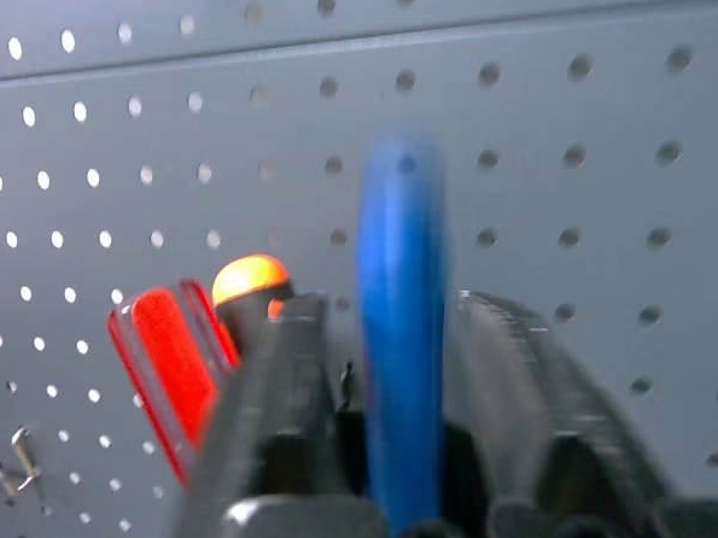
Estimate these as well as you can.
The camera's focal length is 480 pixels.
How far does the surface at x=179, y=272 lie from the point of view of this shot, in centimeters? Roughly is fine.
approximately 20 cm
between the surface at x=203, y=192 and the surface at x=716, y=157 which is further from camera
the surface at x=203, y=192
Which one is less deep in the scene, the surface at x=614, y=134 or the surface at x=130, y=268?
the surface at x=614, y=134
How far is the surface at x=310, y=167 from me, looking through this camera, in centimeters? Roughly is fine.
approximately 17 cm
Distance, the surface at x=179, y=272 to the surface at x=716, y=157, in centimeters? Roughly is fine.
approximately 19 cm
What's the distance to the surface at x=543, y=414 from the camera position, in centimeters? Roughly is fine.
approximately 7 cm
